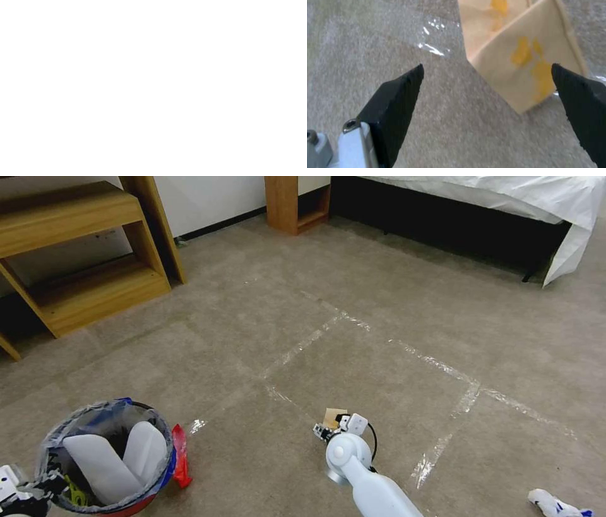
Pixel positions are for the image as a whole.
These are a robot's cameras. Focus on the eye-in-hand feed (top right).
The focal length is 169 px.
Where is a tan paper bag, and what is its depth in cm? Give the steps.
Pixel: (515, 45)
Edge pixels: (464, 43), (563, 4)
Span in pixels = sqrt((563 - 464)^2 + (43 - 4)^2) = 106 px
True span ≈ 8.6 cm
Distance from the camera = focal length * true span / span in pixels = 169 * 8.6 / 106 = 13.7 cm
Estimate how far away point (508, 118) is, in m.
0.212
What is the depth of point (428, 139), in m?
0.241
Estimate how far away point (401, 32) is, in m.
0.276
